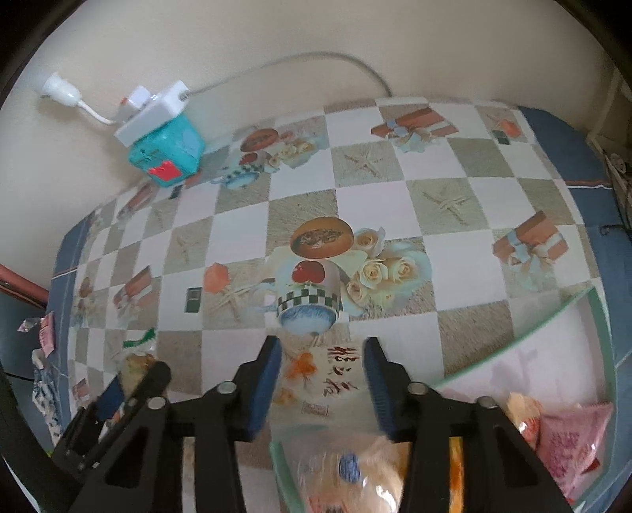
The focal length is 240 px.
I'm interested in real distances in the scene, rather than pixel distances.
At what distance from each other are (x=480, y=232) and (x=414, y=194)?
0.067 meters

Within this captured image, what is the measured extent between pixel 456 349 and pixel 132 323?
0.333m

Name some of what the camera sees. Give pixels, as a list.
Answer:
- glass tray [593, 315]

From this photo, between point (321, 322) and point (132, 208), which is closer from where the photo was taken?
point (321, 322)

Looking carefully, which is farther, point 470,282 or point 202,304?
point 202,304

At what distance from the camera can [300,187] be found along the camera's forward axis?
226 millimetres

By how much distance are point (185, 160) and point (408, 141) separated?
273 mm

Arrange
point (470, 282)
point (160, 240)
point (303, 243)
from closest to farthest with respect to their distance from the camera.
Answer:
point (470, 282) < point (303, 243) < point (160, 240)

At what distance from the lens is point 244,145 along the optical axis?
27.2 centimetres

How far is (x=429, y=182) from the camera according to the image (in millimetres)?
197

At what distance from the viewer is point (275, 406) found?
6.55 inches

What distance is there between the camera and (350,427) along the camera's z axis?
150 mm

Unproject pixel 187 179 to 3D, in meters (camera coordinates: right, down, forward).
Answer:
(-0.184, -0.137, 0.281)

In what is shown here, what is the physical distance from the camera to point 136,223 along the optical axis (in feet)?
0.927

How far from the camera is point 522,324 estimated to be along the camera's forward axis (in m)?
0.143

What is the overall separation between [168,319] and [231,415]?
193mm

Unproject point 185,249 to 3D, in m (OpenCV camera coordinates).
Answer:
(-0.147, -0.031, 0.235)

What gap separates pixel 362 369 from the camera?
163 mm
